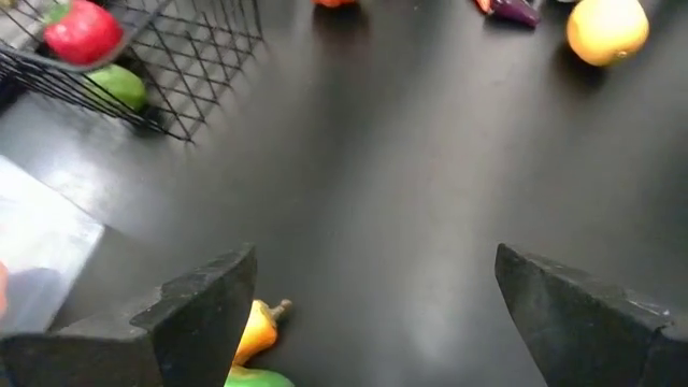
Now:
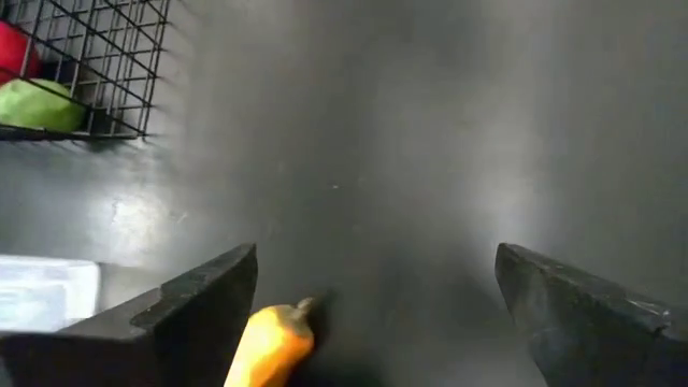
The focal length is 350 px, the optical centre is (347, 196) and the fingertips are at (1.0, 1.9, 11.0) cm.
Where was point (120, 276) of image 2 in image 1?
[118, 242]
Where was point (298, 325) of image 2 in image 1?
[271, 319]
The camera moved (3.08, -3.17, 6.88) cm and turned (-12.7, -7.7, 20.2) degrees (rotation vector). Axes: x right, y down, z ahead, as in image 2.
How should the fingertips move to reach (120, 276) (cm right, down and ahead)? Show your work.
Same point in image 1: (118, 242)
Lens distortion: small
With the camera's turn undone = (118, 242) rotated by (12.7, 7.7, -20.2) degrees = (198, 226)
Shift in x = 198 - 120 = 78 px
Pixels from centre = 198 - 347 = -149 px
Depth = (focal length * move right - pixels from centre * move ahead) / shift = (350 * 3.08 - (-149) * 6.88) / 78 = (1078 - (-1025.12)) / 78 = 2103.12 / 78 = 27.0 cm
Right of the camera: about -17.7 cm
Down from the camera: about 6.3 cm
Offset = (right, down, depth) - fingertips = (-17.7, 6.3, 27.0) - (1.0, 1.9, 11.0) = (-18.7, 4.4, 16.0) cm
Would the fingertips close on that exact spot? no
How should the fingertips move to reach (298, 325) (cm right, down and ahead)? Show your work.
Same point in image 1: (271, 319)
Lens distortion: small
With the camera's turn undone = (271, 319) rotated by (12.7, 7.7, -20.2) degrees = (352, 246)
Shift in y = 246 - 325 = -79 px
Pixels from centre = 246 - 196 = 50 px
Depth = (focal length * move down - pixels from centre * move ahead) / shift = (350 * (-3.17) - 50 * 6.88) / (-79) = (-1109.5 - 344) / (-79) = -1453.5 / (-79) = 18.4 cm
Right of the camera = (x - centre x) * depth / focal length = (298 - 347) * 18.4 / 350 = -2.6 cm
Down from the camera = (y - centre y) * depth / focal length = (325 - 196) * 18.4 / 350 = 6.8 cm
Offset = (right, down, depth) - fingertips = (-2.6, 6.8, 18.4) - (1.0, 1.9, 11.0) = (-3.6, 4.9, 7.4) cm
Would the fingertips close on that exact spot? no
